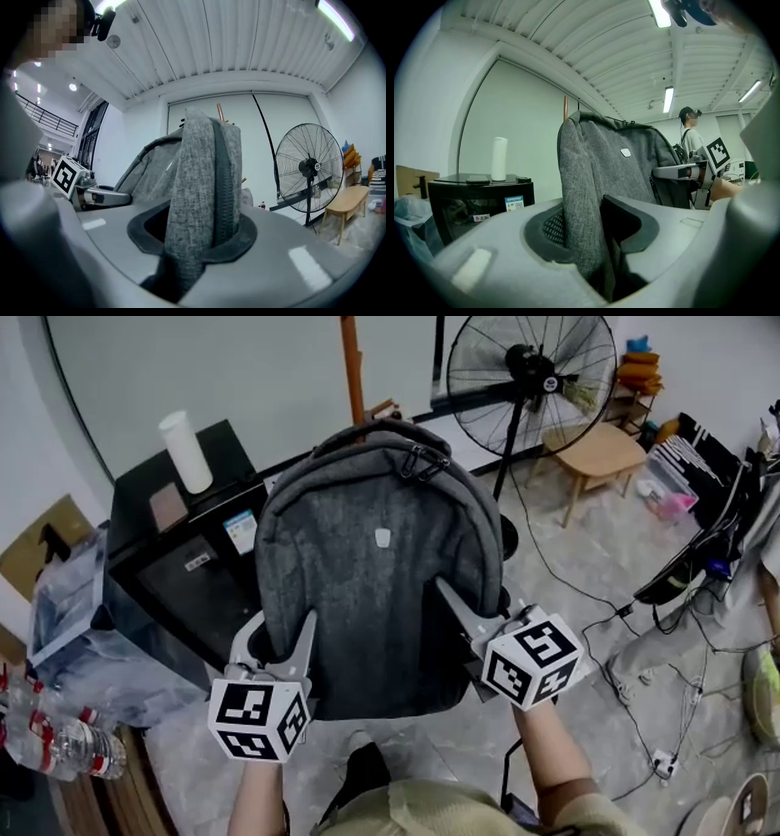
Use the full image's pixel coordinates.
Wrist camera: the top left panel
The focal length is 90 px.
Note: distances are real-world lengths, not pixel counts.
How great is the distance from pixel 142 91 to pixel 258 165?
8.838 feet

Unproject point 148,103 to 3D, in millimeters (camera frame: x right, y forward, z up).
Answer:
(-969, 1690, 1043)

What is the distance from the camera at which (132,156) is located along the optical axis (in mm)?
1430

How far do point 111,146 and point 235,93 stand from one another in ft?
9.472

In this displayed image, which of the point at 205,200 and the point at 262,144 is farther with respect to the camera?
the point at 262,144

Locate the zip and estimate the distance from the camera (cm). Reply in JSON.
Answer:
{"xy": [224, 192], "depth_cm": 6.4}

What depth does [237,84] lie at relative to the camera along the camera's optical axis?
137.3 centimetres

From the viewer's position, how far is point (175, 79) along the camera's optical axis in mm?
1497

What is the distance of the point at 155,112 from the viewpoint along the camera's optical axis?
5.105ft

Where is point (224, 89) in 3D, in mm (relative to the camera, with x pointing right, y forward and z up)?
(570, 1489, 1196)

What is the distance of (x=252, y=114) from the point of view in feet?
4.418

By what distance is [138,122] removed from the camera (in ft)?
5.264

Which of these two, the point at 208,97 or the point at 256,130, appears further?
the point at 208,97

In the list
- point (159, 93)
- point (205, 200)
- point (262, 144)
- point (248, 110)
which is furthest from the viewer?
point (159, 93)

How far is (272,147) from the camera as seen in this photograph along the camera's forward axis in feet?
3.751

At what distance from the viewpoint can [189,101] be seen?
1.692 m

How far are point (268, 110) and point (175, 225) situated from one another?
2.015 m

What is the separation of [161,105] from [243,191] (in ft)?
5.947
